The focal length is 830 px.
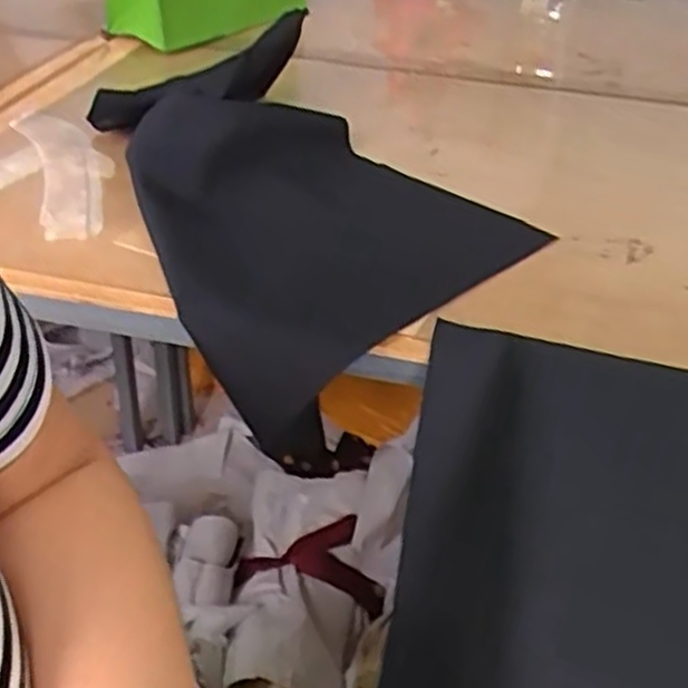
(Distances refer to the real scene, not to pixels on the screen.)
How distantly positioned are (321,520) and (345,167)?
1.994 ft

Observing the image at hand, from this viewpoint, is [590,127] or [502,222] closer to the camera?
[502,222]

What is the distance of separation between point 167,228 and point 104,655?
1.401 ft

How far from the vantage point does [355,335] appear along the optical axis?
1.892 feet

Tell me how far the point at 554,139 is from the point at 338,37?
0.307 meters

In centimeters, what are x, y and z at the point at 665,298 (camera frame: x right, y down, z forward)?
(23.8, -3.4, 61.9)

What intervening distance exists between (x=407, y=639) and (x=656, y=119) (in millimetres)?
787

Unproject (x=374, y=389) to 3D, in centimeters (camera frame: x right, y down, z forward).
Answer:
(5.5, 8.4, 152.5)

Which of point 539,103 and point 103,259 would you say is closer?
point 103,259

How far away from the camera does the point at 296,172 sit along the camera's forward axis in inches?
29.02

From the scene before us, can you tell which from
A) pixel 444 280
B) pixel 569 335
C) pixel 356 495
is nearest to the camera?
pixel 569 335

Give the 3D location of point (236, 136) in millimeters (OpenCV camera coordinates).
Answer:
(-97, -188, 749)

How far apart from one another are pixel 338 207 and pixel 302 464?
80.0 centimetres

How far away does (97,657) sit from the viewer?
259 millimetres

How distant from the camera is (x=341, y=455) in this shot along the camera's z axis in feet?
4.869

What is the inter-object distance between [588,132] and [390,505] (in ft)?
1.790

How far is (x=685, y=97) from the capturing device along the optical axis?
1.032 metres

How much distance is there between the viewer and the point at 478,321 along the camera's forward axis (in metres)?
0.584

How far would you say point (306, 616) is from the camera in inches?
42.29

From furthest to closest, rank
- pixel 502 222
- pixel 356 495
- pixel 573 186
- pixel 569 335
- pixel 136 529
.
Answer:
pixel 356 495 > pixel 573 186 > pixel 502 222 > pixel 569 335 > pixel 136 529

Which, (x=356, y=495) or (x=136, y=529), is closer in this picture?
(x=136, y=529)

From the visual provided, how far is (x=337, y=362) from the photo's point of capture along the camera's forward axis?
0.564 m

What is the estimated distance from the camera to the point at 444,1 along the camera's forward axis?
71.36 inches
